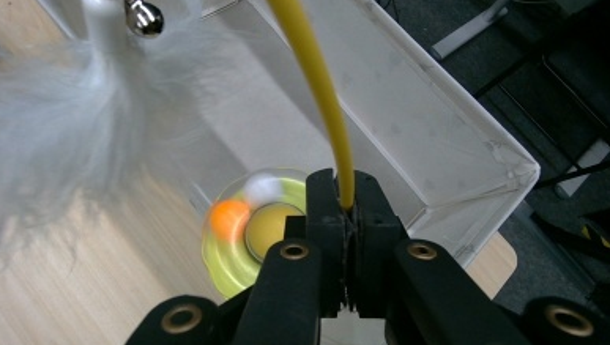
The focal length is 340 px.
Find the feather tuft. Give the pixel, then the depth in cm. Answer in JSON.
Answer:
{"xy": [62, 169], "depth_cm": 43.2}

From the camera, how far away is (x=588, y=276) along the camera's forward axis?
4.068 feet

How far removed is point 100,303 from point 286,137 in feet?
1.014

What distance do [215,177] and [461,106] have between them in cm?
31.4

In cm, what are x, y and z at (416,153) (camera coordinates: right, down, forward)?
(15.4, -2.6, 47.1)

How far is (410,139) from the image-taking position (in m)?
0.465

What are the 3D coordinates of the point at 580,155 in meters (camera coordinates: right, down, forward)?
(1.118, -0.070, 1.368)

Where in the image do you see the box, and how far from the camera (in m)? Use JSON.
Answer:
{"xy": [446, 136], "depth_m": 0.411}

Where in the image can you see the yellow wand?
(322, 89)

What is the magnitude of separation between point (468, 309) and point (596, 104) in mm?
1334

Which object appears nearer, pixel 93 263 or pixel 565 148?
pixel 93 263

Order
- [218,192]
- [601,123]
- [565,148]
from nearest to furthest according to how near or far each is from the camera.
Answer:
[218,192], [601,123], [565,148]

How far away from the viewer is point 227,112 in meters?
0.494

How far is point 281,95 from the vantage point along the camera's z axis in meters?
0.520

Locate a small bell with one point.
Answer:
(144,16)

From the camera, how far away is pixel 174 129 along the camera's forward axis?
472mm

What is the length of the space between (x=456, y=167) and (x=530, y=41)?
5.149 feet

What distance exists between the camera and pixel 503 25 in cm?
158.5

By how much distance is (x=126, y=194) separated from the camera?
0.437m

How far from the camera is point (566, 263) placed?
1.241 metres

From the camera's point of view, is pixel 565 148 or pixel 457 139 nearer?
pixel 457 139
